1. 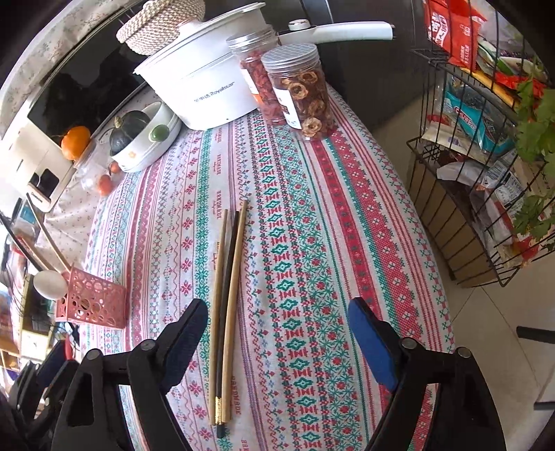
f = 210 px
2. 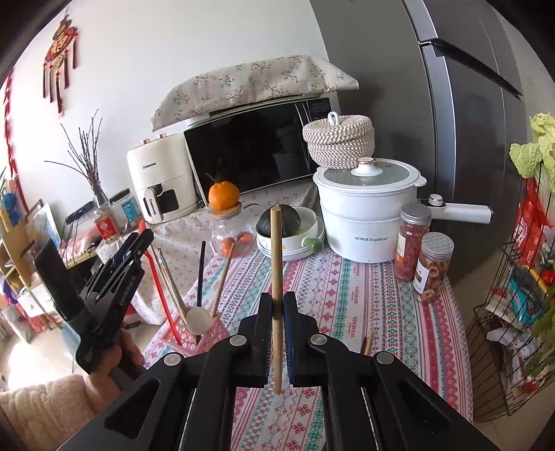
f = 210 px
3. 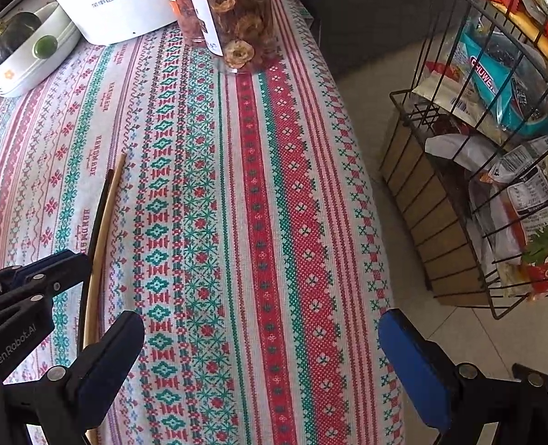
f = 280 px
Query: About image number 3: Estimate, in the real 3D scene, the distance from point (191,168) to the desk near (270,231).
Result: 72 millimeters
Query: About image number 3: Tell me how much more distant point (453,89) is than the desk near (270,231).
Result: 69 millimeters
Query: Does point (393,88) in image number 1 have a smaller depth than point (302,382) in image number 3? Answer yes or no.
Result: no
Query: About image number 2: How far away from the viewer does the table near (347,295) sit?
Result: 380 millimeters
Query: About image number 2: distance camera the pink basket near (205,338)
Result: 248 millimeters
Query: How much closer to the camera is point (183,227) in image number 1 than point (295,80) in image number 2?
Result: 204 millimeters
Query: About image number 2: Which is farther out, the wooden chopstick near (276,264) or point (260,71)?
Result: point (260,71)
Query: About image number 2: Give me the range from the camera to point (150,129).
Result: 696 millimeters
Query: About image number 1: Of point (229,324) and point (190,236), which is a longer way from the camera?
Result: point (190,236)
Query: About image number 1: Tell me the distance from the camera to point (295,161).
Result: 238 millimeters
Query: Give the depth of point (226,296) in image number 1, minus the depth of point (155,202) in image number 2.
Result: -374 millimeters
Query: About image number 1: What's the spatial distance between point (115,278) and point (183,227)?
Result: 168 millimeters
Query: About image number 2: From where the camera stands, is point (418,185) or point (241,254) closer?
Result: point (418,185)
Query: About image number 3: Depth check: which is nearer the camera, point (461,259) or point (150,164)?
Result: point (150,164)
